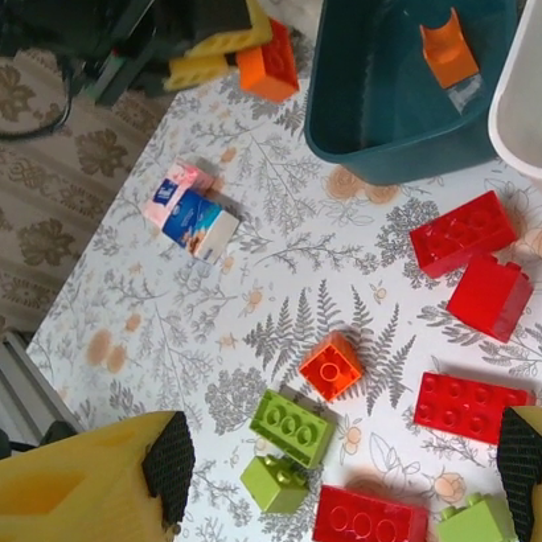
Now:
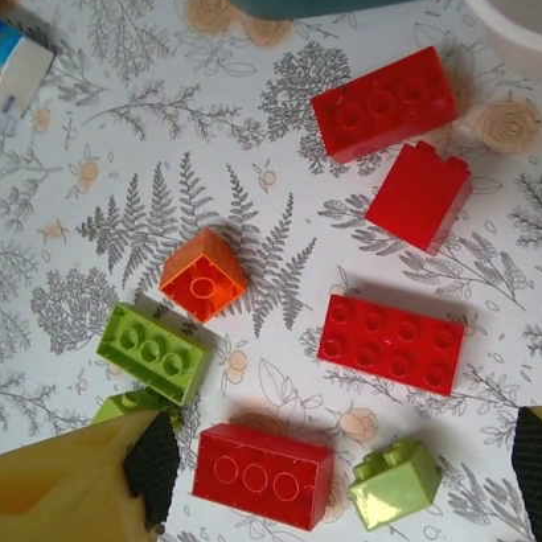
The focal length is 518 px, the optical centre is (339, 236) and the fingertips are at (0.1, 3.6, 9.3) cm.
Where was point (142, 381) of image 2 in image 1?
[280, 449]
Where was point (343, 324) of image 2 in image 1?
[431, 393]
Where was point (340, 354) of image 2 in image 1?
[429, 418]
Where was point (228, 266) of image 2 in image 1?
[349, 356]
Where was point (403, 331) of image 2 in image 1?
[479, 396]
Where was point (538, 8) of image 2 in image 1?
out of view
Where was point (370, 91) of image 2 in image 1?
[449, 224]
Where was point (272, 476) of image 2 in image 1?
[376, 523]
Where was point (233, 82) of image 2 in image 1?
[358, 229]
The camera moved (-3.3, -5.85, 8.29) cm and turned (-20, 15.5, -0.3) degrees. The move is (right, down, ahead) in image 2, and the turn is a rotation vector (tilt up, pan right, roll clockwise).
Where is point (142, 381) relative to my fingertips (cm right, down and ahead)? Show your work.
In image 1: (280, 449)
Lens distortion: small
Without the rotation = (280, 449) rotated by (20, -15.5, 0.3) degrees = (139, 263)
Shift in y = 263 - 381 = -118 px
Pixels from centre = 263 - 236 = 27 px
Depth = (focal length * move down - pixels from centre * move ahead) / shift = (518 * (-5.85) - 27 * 8.29) / (-118) = (-3030.3 - 223.83) / (-118) = -3254.13 / (-118) = 27.6 cm
Right of the camera: about -10.6 cm
Down from the camera: about 7.8 cm
From the fingertips = (right, down, depth) - fingertips = (-10.6, 7.8, 27.6) - (0.1, 3.6, 9.3) = (-10.7, 4.2, 18.3) cm
Would closing now pinch that exact spot? no
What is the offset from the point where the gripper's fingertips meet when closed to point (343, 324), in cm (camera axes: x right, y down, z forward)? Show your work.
In image 1: (431, 393)
Lens distortion: small
Without the rotation = (431, 393) rotated by (20, -15.5, 0.3) degrees = (287, 206)
Shift in y = 206 - 324 = -118 px
Pixels from centre = 206 - 236 = -30 px
Depth = (focal length * move down - pixels from centre * move ahead) / shift = (518 * (-5.85) - (-30) * 8.29) / (-118) = (-3030.3 - (-248.7)) / (-118) = -2781.6 / (-118) = 23.6 cm
Right of the camera = (x - centre x) * depth / focal length = (343 - 339) * 23.6 / 518 = 0.2 cm
Down from the camera = (y - centre y) * depth / focal length = (324 - 236) * 23.6 / 518 = 4.0 cm
From the fingertips = (right, down, depth) - fingertips = (0.2, 4.0, 23.6) - (0.1, 3.6, 9.3) = (0.1, 0.4, 14.3) cm
Would closing now pinch that exact spot? no
